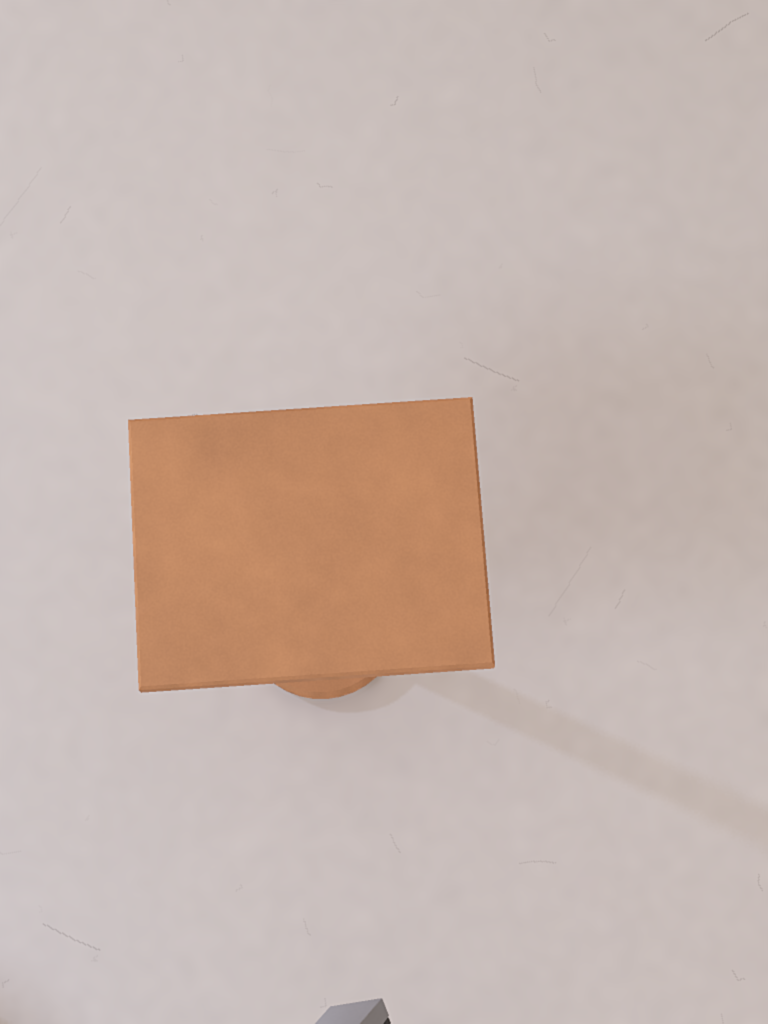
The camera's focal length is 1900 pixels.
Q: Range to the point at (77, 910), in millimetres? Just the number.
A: 731
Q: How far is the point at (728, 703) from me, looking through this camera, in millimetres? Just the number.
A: 750
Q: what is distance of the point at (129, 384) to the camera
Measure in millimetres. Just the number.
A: 780
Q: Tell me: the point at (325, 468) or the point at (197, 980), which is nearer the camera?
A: point at (325, 468)
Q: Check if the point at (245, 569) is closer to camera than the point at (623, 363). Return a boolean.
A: True
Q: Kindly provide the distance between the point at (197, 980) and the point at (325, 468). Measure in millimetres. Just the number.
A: 225
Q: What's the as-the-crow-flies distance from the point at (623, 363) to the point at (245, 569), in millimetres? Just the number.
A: 237
